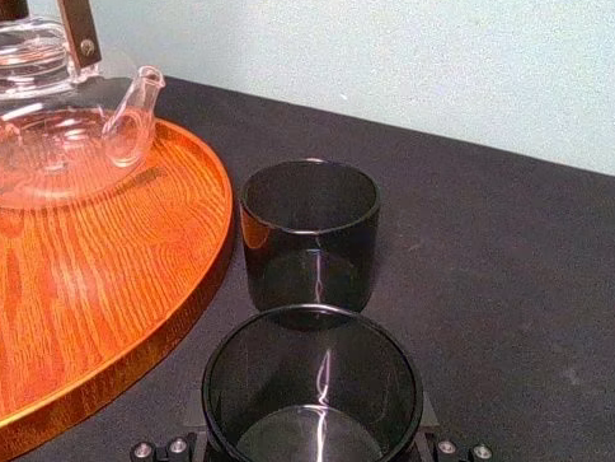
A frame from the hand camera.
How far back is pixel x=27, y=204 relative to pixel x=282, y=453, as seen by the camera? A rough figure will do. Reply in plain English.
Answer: 5 in farther.
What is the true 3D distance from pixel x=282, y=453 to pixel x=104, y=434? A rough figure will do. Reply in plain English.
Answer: Approximately 3 in.
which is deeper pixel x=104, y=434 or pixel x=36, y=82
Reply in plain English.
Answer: Pixel x=36, y=82, I'd say.
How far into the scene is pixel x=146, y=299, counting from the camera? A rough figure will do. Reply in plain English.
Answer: Depth: 10 in.
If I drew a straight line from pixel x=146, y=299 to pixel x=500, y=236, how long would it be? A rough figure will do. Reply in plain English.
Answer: Roughly 8 in.
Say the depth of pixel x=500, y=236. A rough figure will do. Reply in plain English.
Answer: Close to 12 in.
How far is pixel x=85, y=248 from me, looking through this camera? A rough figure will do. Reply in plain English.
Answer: Maybe 11 in.
